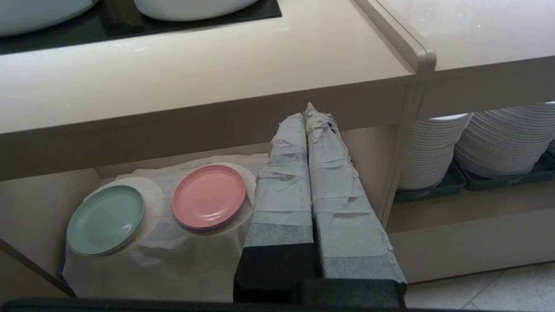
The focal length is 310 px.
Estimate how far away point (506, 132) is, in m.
0.761
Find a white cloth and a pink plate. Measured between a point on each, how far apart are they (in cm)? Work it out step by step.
White cloth: pixel (177, 266), depth ~ 75.4 cm
Pink plate: pixel (210, 192), depth ~ 82.1 cm
Gap in the image plane ~ 18.2 cm
Depth gap = 82.1 - 75.4 = 6.7 cm
Distance = sqrt(gap in the image plane**2 + depth gap**2) = sqrt(18.2**2 + 6.7**2) = 19.4 cm
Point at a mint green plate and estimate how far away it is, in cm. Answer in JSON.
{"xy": [106, 220], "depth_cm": 78.8}
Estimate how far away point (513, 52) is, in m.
0.471
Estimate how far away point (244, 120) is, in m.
0.466
